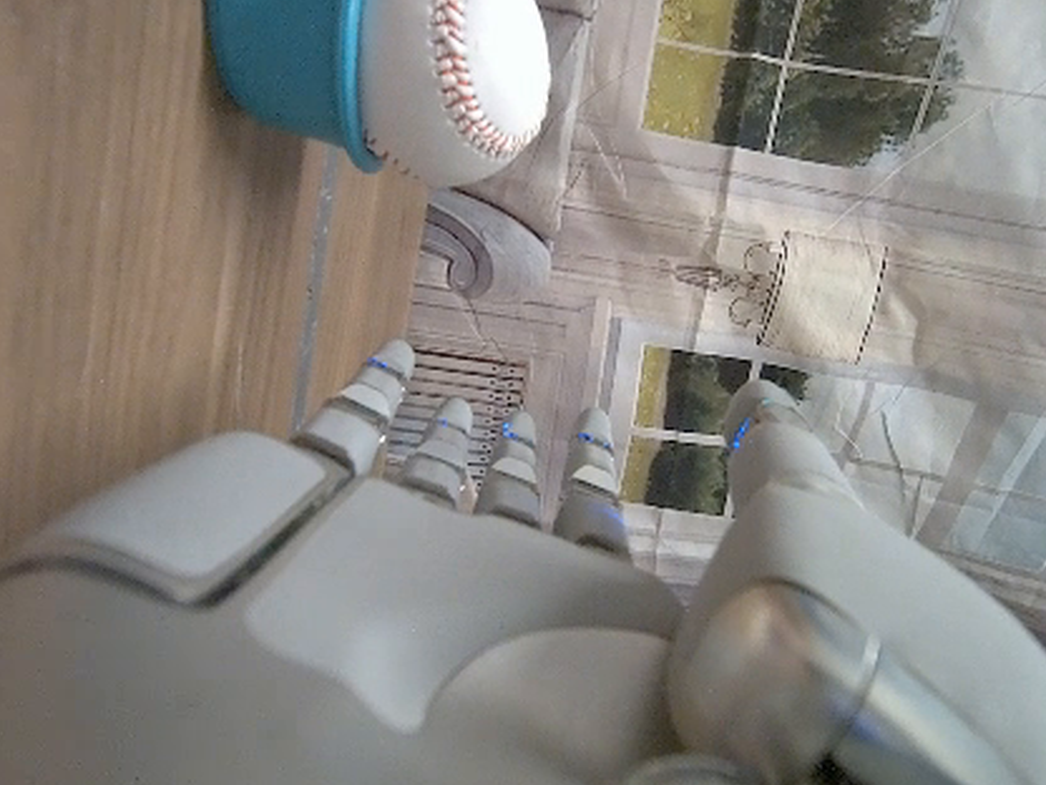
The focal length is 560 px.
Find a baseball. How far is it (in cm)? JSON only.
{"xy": [451, 28], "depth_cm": 15.5}
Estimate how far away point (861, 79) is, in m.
0.522
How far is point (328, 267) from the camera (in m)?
0.296
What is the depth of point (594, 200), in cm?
55.7
